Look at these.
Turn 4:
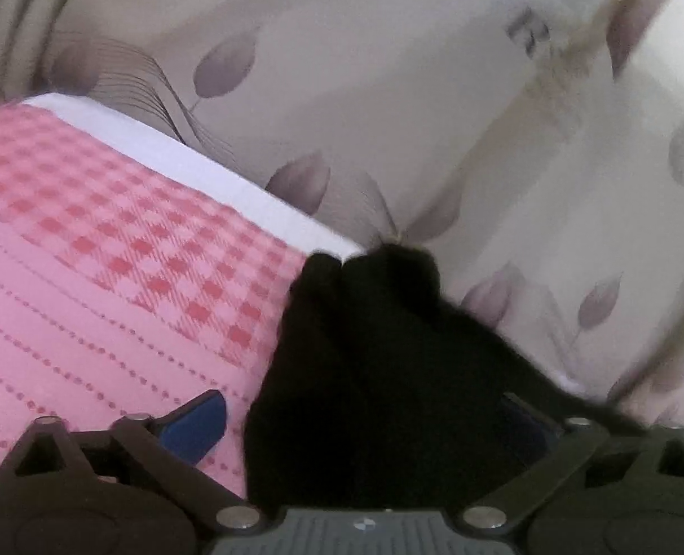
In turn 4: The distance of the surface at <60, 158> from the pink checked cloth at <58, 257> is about 124 millimetres.
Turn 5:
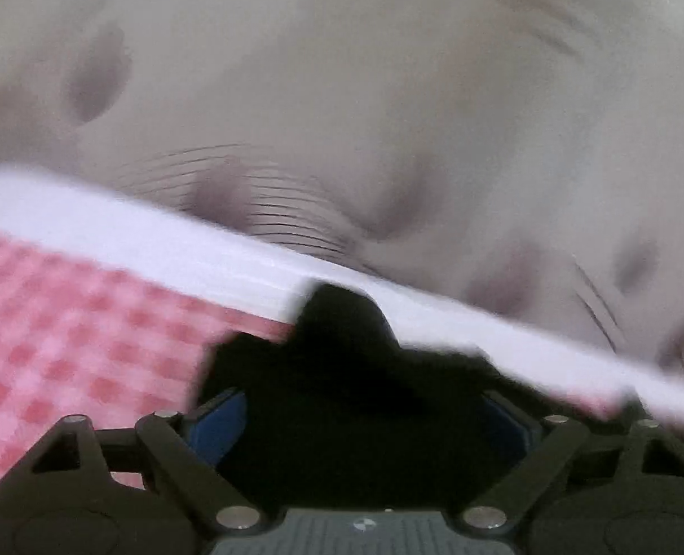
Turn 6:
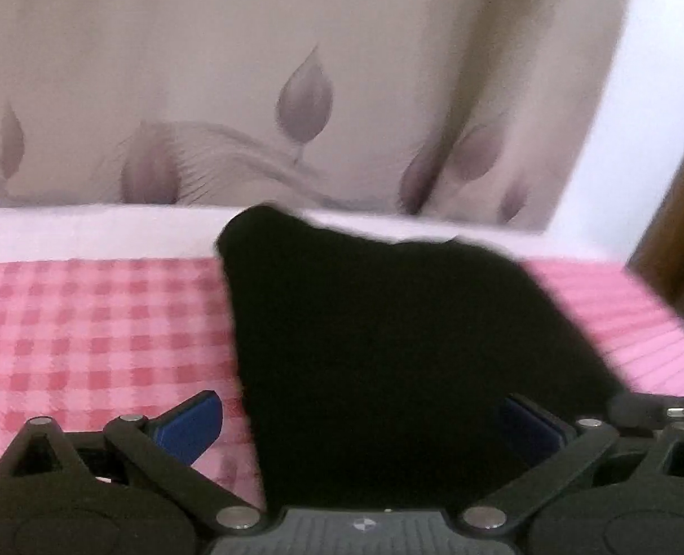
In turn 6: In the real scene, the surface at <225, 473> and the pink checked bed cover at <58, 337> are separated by 132 millimetres, point to point.
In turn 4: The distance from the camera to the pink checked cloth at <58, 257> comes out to 183 millimetres.
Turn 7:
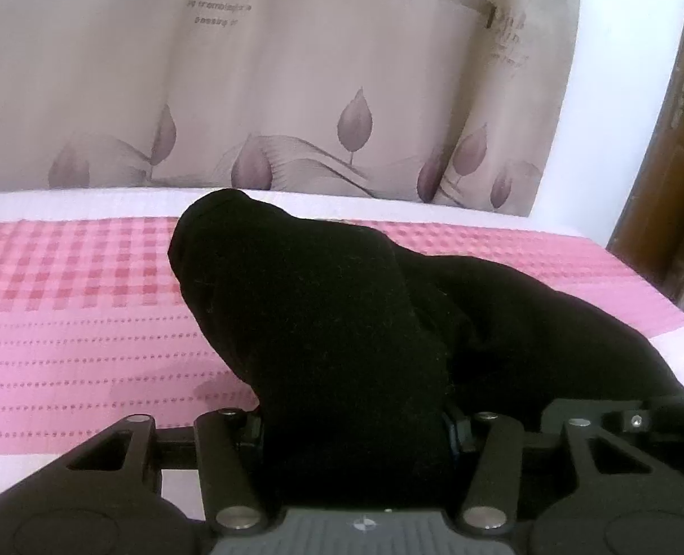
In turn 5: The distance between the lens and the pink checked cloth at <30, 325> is 179 millimetres.
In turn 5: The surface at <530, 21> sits 229 millimetres from the camera.
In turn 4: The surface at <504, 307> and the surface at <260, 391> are 361 millimetres apart.
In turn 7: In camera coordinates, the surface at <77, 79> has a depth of 385 millimetres.
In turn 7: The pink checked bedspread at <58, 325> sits 262 millimetres from the camera.
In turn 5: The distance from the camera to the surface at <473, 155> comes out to 276 millimetres.
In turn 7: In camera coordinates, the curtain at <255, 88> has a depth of 481 millimetres.
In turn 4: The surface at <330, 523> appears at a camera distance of 60 millimetres.
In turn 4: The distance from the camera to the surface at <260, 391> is 190 millimetres.
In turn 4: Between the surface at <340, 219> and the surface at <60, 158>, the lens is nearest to the surface at <60, 158>.
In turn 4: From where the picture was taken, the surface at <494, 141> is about 374 millimetres away.
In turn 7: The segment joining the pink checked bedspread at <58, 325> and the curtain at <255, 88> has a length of 362 millimetres.
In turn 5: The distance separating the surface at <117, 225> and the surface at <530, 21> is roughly 326 millimetres.
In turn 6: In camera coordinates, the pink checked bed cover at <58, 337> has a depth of 209 millimetres.
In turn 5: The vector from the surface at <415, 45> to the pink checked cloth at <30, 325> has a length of 289 millimetres.
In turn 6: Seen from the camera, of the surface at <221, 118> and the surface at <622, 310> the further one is the surface at <622, 310>.
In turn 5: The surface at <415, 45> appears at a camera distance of 249 millimetres.
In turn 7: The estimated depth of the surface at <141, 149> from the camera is 469 millimetres.
